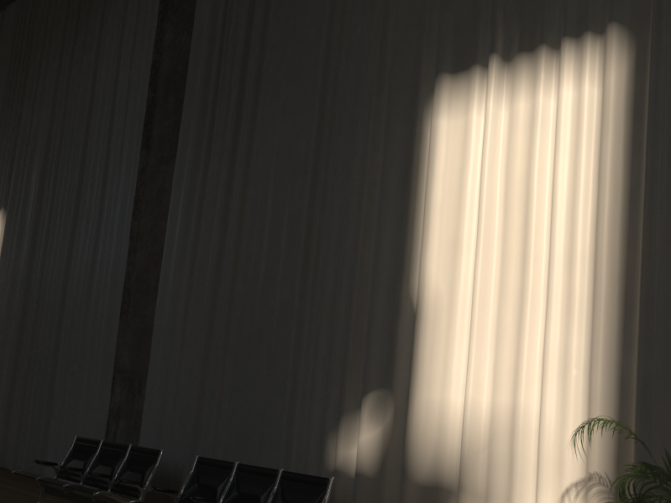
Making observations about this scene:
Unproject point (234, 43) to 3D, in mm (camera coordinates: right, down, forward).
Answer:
(-1221, -2516, 9364)

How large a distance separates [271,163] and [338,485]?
3.64m

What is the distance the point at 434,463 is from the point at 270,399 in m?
2.15

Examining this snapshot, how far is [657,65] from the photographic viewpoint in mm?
5389

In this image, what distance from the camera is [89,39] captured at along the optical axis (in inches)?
482

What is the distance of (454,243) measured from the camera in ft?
20.7

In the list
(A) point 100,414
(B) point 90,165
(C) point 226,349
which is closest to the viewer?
(C) point 226,349

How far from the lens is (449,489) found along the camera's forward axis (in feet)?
18.9

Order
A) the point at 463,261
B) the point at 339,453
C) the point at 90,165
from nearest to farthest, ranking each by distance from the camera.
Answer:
1. the point at 463,261
2. the point at 339,453
3. the point at 90,165

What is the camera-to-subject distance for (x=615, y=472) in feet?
16.2

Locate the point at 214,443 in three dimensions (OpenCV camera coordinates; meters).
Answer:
(-1.32, 2.09, 7.91)

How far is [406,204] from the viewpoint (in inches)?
266

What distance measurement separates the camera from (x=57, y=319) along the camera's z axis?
35.9 ft

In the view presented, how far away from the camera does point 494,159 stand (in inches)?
245

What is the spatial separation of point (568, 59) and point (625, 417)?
9.30 ft

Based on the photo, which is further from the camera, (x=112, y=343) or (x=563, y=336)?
(x=112, y=343)

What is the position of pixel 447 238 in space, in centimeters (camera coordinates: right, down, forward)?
(97, -11, 640)

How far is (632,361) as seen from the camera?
197 inches

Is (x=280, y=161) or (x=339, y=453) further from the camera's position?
(x=280, y=161)

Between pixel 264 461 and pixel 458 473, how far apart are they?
7.67ft

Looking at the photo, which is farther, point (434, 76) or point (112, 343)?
point (112, 343)

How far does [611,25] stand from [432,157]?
5.81ft

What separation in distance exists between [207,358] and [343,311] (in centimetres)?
213
